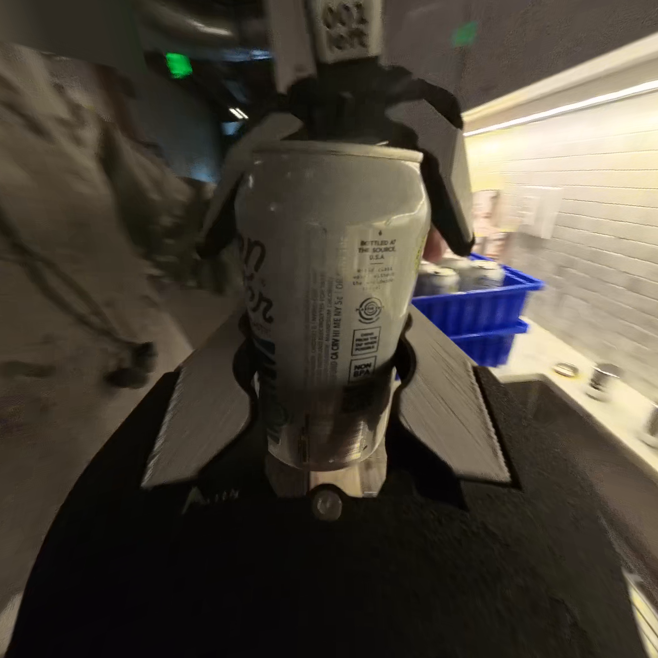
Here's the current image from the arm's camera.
the blue crate located at (474,310) → the sink basin located at (555,402) length: 260 millimeters
the can located at (330,284) → pixel (83,297) length: 148 millimeters
pixel (232,44) → pixel (517,266) length: 3680 millimeters
